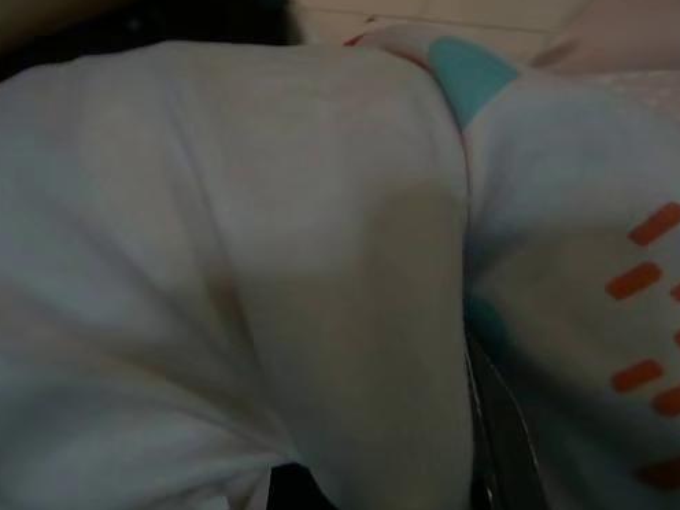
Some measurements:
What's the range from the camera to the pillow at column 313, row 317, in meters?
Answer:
Depth: 0.063 m.
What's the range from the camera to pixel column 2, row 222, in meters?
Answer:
Depth: 0.074 m.
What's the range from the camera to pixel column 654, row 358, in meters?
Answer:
Depth: 0.075 m.
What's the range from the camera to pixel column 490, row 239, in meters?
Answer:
Depth: 0.087 m.
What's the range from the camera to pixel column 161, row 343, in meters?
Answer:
Depth: 0.068 m.
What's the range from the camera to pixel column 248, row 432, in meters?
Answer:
Depth: 0.068 m.
